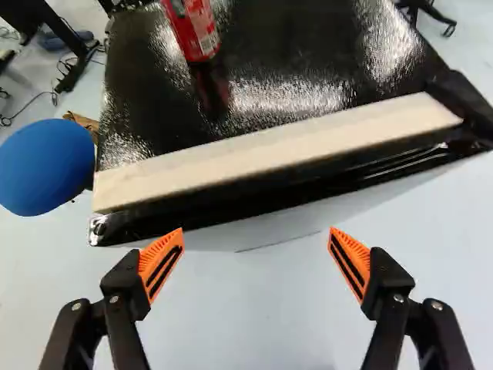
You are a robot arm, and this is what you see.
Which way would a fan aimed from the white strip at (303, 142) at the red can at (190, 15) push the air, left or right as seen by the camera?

Left.

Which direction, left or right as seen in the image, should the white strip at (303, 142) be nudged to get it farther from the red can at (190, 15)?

Right.

